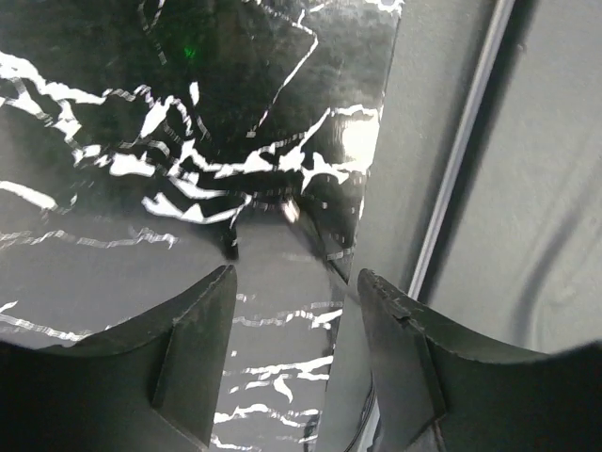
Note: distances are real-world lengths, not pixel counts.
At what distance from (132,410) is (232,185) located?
91 millimetres

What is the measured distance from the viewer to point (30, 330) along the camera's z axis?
164 mm

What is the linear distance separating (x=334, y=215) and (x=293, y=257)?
0.026 meters

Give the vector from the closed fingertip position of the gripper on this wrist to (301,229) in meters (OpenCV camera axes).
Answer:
(0.002, -0.019, 0.003)

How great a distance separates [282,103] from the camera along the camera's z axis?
0.410ft

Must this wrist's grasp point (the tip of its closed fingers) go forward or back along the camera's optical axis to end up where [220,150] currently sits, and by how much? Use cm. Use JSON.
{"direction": "back", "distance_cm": 1.8}

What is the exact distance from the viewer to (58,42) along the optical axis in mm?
108

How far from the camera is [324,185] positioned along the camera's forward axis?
14.3 cm

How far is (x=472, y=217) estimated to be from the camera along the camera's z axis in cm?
15.8

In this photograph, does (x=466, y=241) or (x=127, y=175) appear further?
(x=466, y=241)

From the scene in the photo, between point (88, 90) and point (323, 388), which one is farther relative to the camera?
point (323, 388)

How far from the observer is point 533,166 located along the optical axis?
14.7 cm

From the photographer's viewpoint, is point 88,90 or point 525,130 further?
point 525,130

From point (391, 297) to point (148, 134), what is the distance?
97mm

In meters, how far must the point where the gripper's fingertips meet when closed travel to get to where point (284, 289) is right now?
0.022

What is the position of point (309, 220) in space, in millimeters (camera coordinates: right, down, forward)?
(3, -4, 151)

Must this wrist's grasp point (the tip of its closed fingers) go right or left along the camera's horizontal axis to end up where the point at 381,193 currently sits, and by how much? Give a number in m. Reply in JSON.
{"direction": "right", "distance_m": 0.034}

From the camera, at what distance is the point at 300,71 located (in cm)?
12.0

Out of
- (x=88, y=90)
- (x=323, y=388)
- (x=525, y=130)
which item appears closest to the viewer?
(x=88, y=90)

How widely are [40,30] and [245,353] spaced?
15.4cm

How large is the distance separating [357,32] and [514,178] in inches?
3.44

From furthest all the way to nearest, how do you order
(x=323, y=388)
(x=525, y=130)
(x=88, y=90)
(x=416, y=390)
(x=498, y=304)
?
1. (x=323, y=388)
2. (x=498, y=304)
3. (x=525, y=130)
4. (x=88, y=90)
5. (x=416, y=390)

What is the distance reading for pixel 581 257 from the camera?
0.175 meters

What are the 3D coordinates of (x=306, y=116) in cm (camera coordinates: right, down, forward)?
(0.1, -4.0, 12.8)

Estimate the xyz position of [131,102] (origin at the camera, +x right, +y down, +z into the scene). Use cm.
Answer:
(-5.6, -4.2, 11.9)

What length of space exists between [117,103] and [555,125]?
0.519 ft

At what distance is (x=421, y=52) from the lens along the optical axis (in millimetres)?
123
